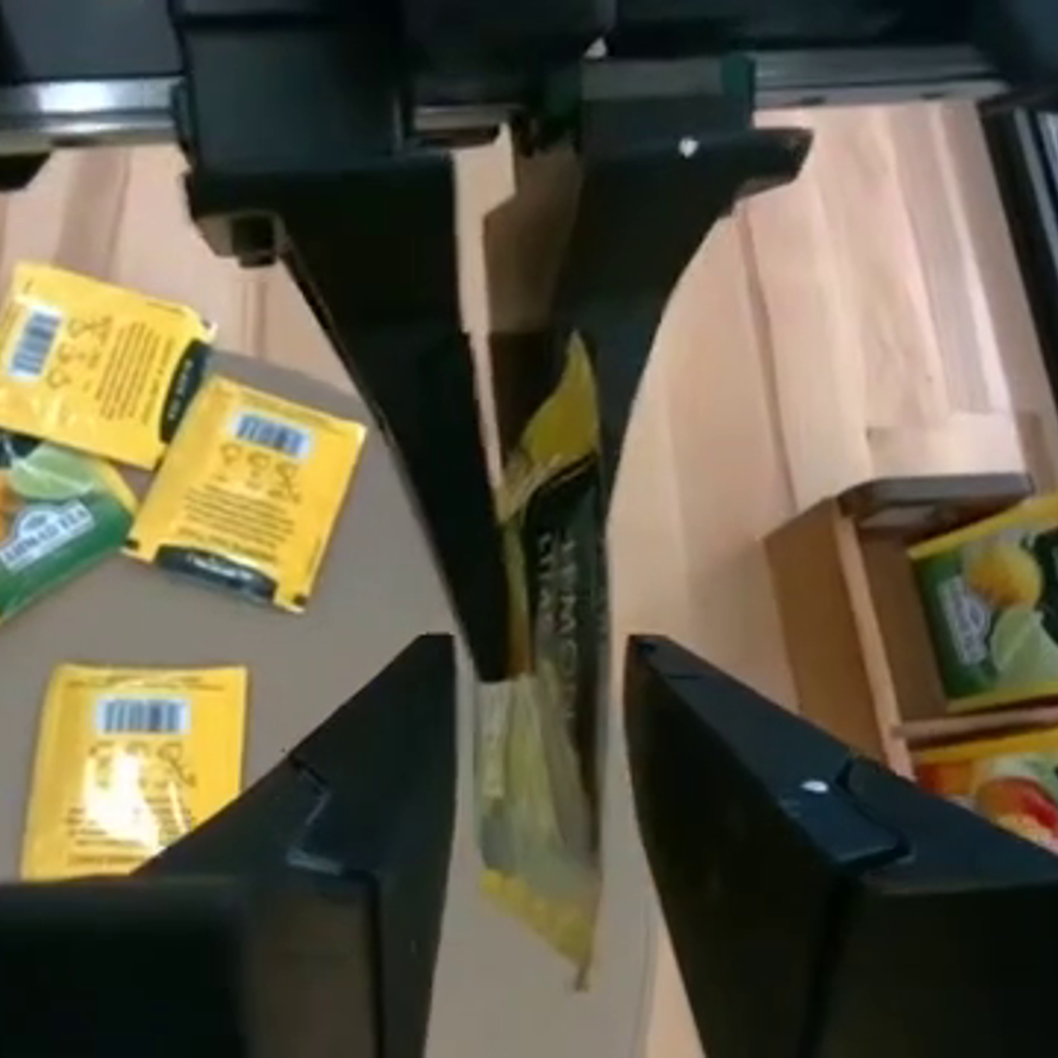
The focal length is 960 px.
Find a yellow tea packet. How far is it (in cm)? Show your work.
Pixel: (142, 724)
Edge pixels: (35, 771), (238, 774)
Apparent size = sqrt((238 - 35)^2 + (774 - 771)^2) = 203 px
Real size: about 6.4 cm
Depth = focal length * real size / apparent size = 960 * 6.4 / 203 = 30.3 cm
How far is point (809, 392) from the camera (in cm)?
40.4
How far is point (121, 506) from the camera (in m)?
0.33
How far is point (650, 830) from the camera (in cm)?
9.6
